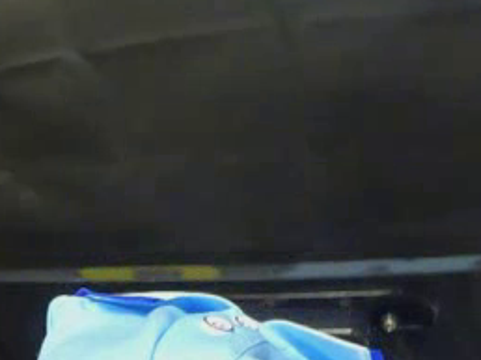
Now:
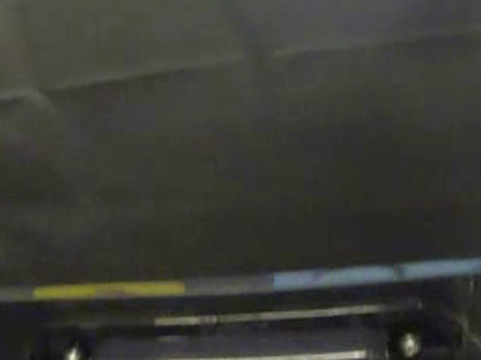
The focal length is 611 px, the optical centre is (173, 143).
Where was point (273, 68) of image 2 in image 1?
[299, 34]
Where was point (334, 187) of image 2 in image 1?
[356, 145]
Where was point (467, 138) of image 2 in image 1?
out of view
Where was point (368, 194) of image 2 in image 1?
[387, 153]
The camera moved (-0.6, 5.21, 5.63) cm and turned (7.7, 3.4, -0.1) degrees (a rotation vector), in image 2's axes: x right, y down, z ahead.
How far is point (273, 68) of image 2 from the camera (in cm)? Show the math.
Same point in image 1: (299, 34)
Lens distortion: too large to triangulate
Depth ≈ 77.9 cm
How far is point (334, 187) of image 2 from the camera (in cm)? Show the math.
Same point in image 1: (356, 145)
Lens distortion: too large to triangulate
Depth ≈ 81.7 cm
